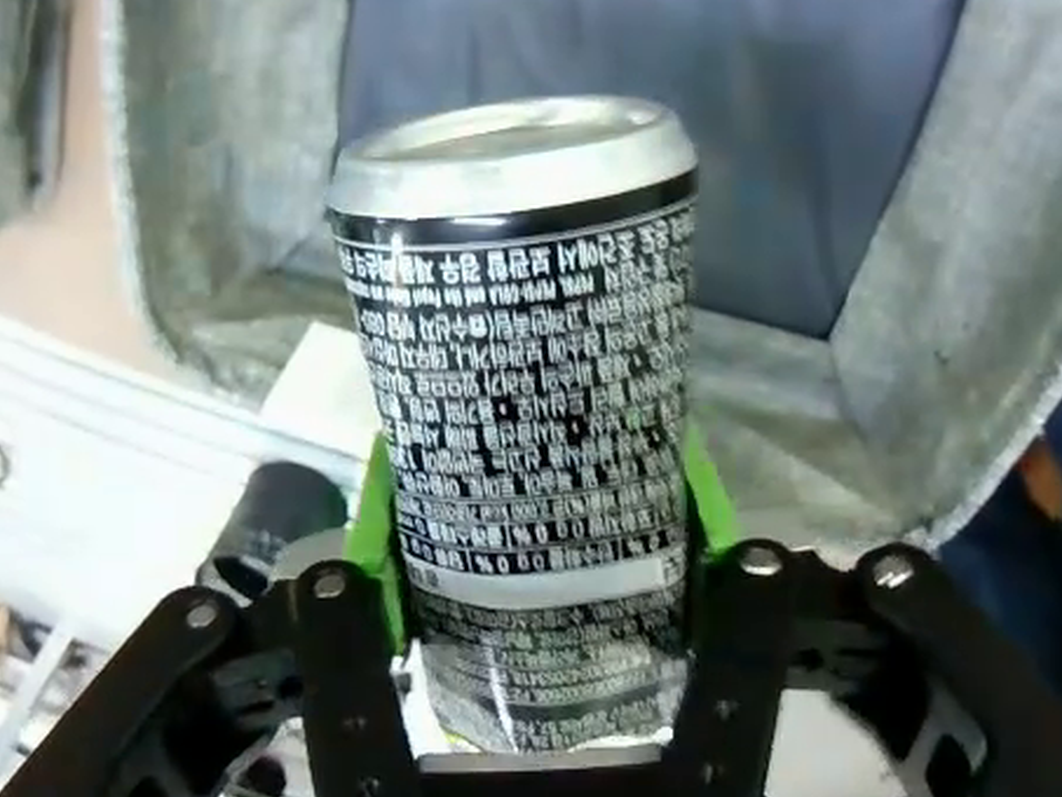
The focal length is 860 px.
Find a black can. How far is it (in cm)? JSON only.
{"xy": [516, 378], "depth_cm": 10.0}
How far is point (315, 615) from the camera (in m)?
0.10
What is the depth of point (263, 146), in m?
0.30
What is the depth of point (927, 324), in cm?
28.9
